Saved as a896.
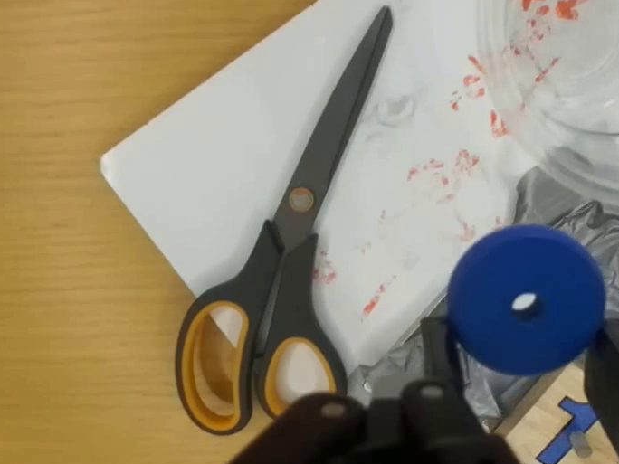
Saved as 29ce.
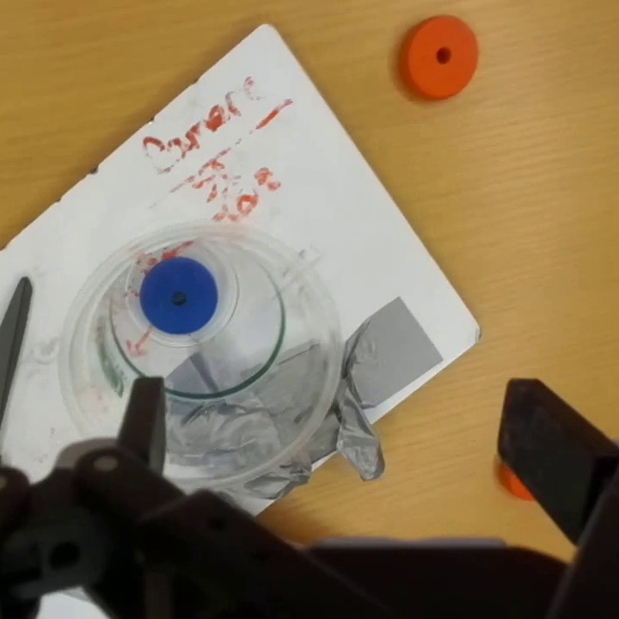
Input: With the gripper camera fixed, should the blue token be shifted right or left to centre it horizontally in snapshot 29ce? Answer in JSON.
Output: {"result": "right"}
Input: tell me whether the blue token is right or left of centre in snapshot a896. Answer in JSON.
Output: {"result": "right"}
